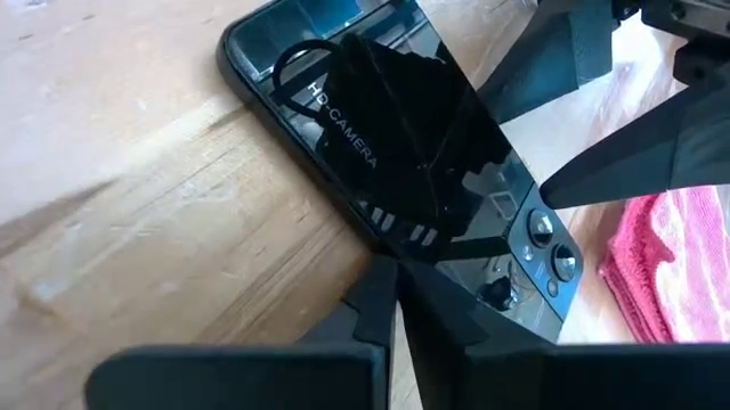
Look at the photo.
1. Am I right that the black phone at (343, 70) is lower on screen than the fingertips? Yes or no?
No.
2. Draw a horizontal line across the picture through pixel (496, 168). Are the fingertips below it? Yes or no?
Yes.
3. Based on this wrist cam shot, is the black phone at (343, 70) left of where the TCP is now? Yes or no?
yes
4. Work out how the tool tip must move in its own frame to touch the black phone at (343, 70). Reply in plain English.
The TCP reaches the black phone at (343, 70) after a tool-frame translation of 0.7 inches left, 2.2 inches up and 0.7 inches forward.
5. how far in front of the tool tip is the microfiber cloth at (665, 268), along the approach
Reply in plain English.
In the pointing direction, the distance still to close between the jaws and the microfiber cloth at (665, 268) is 2.9 inches.
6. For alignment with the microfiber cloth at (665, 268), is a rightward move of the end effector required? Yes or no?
yes
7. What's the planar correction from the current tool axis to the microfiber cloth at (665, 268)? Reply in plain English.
The in-plane displacement from the gripper axis to the microfiber cloth at (665, 268) amounts to 5.7 inches right and 1.5 inches down.
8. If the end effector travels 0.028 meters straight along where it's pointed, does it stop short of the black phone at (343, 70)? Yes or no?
no
